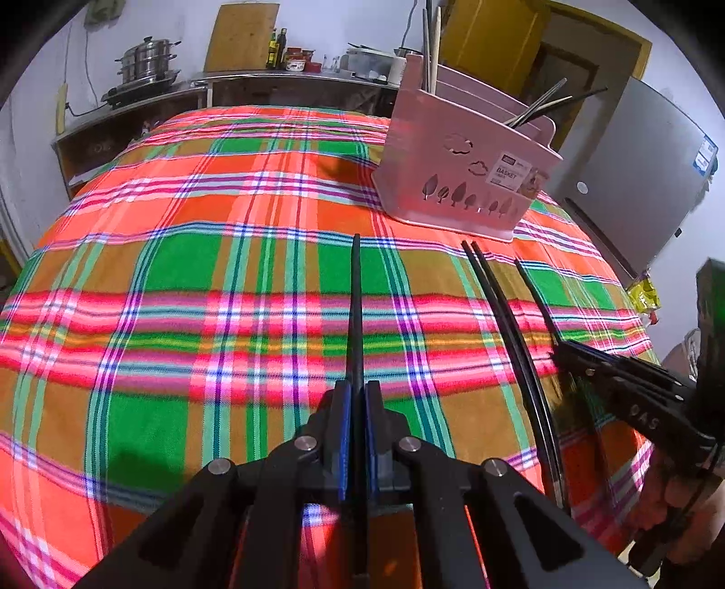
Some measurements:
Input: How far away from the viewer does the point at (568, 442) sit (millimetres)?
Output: I'd estimate 130 millimetres.
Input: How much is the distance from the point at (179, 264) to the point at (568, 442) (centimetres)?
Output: Straight line: 27.3 centimetres.
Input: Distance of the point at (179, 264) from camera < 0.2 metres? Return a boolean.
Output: true
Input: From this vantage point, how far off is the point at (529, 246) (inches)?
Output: Maybe 10.2 inches.
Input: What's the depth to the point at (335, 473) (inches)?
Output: It's roughly 2.7 inches from the lens.
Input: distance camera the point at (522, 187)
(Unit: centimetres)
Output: 20.2 centimetres, roughly.
